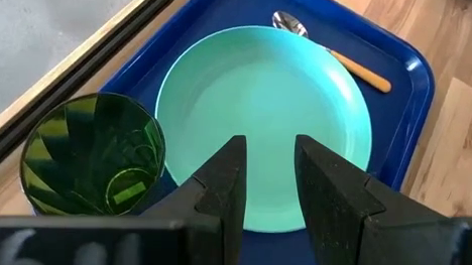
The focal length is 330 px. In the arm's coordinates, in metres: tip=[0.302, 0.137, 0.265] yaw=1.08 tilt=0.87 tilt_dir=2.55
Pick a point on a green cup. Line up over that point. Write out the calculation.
Green cup: pixel (96, 158)
Where the gripper would land: (222, 237)
Error right in the image: about -0.119 m
Error up in the image: about 0.054 m
Image right, in the arm's axes = (cos(yaw), sin(yaw)) = (cos(1.08), sin(1.08)) = (0.471, 0.882)
Image up, in the arm's axes = (-sin(yaw), cos(yaw)) = (-0.882, 0.471)
Move = error right * image right + error up * image up = -0.119 * (0.471, 0.882) + 0.054 * (-0.882, 0.471) = (-0.104, -0.080) m
New position = tip + move = (0.302, 0.137) + (-0.104, -0.080) = (0.198, 0.057) m
Distance to move = sqrt((-0.104)^2 + (-0.080)^2) = 0.131 m
Lined up to begin with (within 0.02 m)? 0.131 >= 0.02, so no
